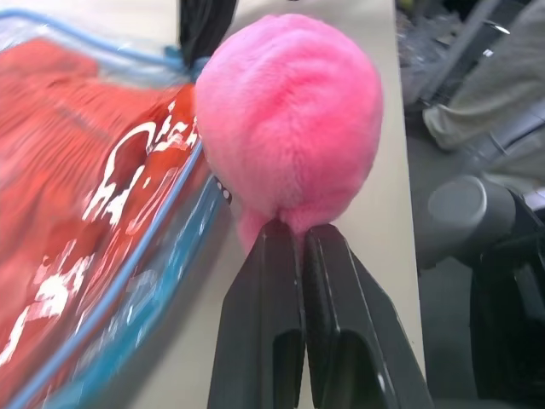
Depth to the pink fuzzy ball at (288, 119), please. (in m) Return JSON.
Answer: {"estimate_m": 0.074}
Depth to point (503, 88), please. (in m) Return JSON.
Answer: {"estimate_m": 0.928}
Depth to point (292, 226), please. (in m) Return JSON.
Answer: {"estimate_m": 0.080}
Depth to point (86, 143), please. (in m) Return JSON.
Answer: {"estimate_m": 0.176}
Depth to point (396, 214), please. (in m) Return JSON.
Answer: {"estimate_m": 0.213}
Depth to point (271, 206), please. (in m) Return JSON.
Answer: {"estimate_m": 0.082}
